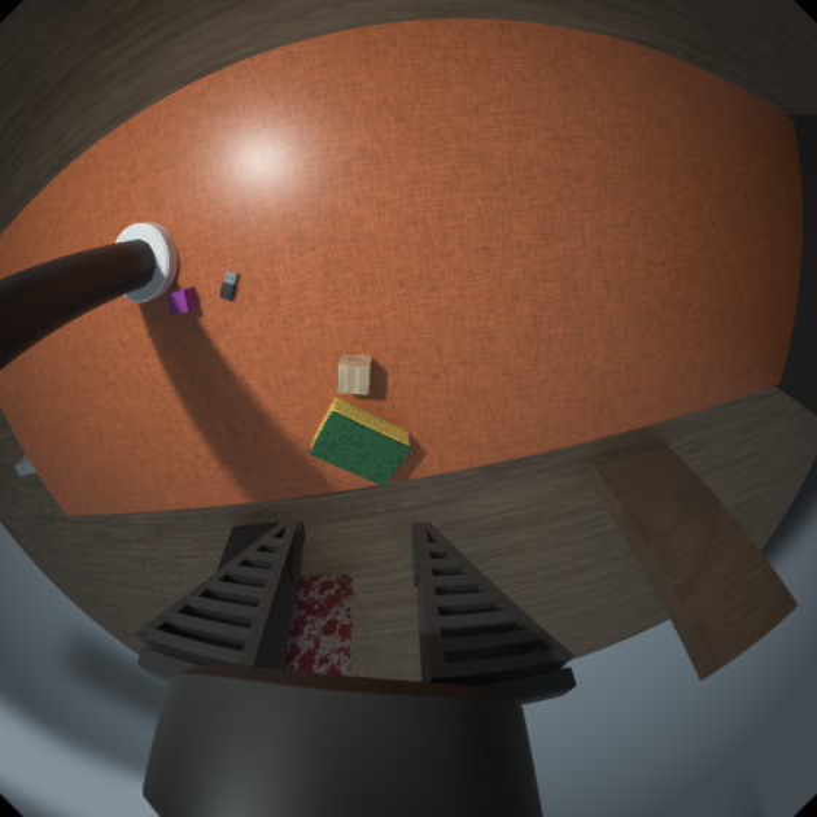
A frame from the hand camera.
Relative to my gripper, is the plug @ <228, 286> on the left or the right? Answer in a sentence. Relative to my fingers, the plug @ <228, 286> is on my left.
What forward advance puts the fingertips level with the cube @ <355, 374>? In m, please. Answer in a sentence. Along the tool axis, the cube @ <355, 374> sits beyond the tool tip by 0.245 metres.
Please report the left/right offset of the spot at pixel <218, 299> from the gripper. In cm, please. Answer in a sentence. The TCP must translate sideways to align with the spot at pixel <218, 299>, by 17.7 centimetres left.
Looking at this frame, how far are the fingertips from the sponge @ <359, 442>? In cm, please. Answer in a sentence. Right now, the sponge @ <359, 442> is 27.6 centimetres from the gripper tips.
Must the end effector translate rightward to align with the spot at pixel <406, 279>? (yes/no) Yes
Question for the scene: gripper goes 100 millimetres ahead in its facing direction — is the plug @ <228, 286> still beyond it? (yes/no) Yes
